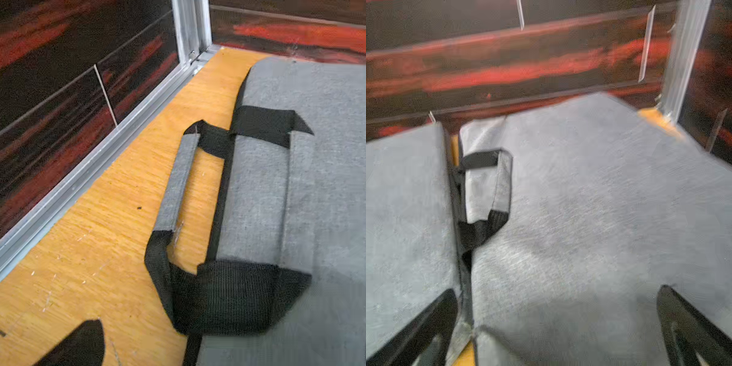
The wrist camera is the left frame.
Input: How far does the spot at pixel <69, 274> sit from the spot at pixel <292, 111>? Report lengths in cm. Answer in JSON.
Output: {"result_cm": 20.8}
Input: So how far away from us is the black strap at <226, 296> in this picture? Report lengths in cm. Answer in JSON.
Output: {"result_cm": 14.2}
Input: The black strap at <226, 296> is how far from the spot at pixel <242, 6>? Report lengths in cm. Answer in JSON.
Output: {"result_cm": 39.4}
